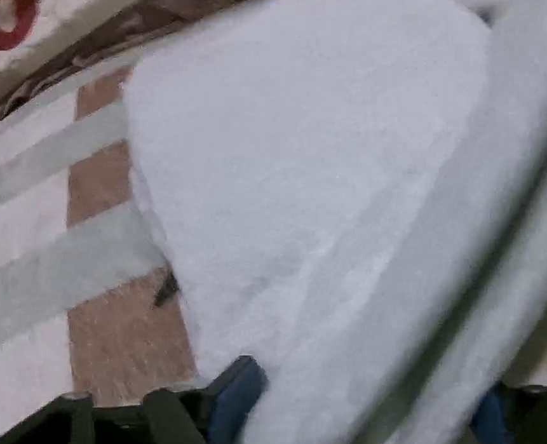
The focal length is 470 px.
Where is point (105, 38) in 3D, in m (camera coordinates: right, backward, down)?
(-0.179, -0.446, -0.190)

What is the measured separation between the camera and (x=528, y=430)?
0.073m

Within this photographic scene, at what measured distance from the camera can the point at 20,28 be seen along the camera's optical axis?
1.336 feet

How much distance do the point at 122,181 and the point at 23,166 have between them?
0.140 m

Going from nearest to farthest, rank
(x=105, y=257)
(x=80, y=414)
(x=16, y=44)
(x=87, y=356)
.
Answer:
(x=80, y=414), (x=87, y=356), (x=105, y=257), (x=16, y=44)

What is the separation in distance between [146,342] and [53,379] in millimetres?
62

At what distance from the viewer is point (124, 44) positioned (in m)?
0.456

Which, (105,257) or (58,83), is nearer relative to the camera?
(105,257)

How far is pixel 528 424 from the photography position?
7.5 cm

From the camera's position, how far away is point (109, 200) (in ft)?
1.001

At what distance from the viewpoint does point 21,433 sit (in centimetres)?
7.5

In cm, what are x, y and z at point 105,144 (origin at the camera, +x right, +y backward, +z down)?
(-13.3, -35.3, -6.1)

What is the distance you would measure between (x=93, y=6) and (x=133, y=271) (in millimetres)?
311

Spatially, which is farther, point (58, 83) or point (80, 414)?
point (58, 83)

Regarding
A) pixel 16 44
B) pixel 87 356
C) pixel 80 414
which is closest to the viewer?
pixel 80 414

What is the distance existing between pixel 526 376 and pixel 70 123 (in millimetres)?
401

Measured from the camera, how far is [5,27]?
1.314 ft

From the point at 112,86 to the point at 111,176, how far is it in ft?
0.460

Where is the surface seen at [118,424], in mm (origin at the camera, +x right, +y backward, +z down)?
(-33, -88, 40)

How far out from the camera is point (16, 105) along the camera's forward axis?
45.2 centimetres

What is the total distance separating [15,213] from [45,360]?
0.502 ft

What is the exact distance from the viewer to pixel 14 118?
1.492 feet

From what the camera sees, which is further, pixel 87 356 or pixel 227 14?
pixel 227 14
